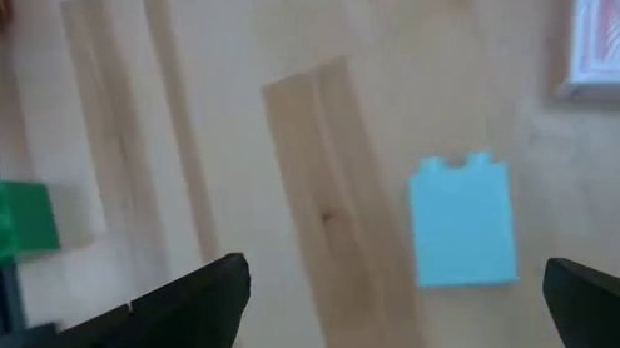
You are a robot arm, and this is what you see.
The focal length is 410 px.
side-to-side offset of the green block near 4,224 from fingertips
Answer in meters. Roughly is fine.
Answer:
0.16 to the left
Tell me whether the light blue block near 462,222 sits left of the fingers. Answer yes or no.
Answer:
no
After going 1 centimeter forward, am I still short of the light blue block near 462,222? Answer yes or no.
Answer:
yes
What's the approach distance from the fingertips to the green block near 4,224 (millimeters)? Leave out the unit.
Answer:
63
